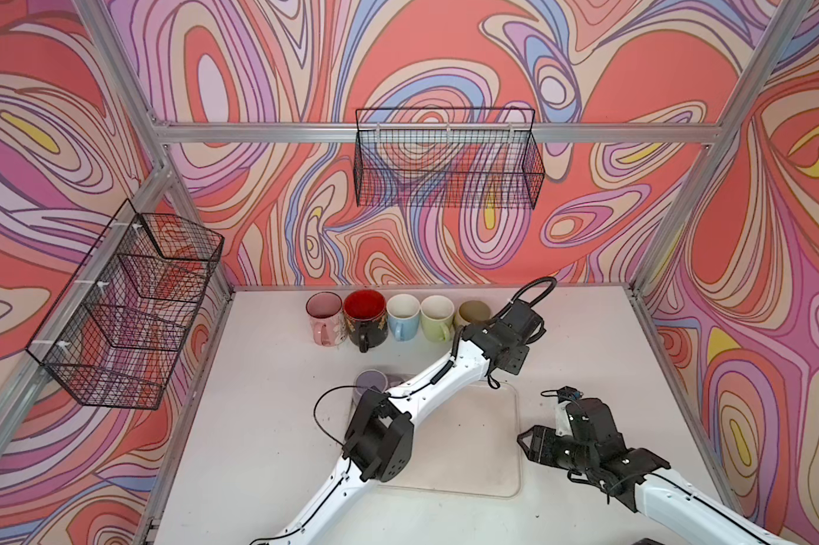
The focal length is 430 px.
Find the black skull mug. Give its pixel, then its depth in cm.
(366, 317), 102.0 cm
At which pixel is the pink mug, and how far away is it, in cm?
(324, 311), 106.4 cm
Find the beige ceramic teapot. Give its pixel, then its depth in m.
(465, 311), 1.092 m
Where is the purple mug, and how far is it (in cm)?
(370, 378), 94.0 cm
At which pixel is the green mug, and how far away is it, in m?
(437, 318), 1.028 m
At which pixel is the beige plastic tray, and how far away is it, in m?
(469, 444), 0.917 m
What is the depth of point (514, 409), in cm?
97.6
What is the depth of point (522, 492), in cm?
86.4
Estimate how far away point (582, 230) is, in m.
1.140
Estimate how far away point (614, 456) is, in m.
0.664
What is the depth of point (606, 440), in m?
0.663
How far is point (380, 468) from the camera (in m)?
0.631
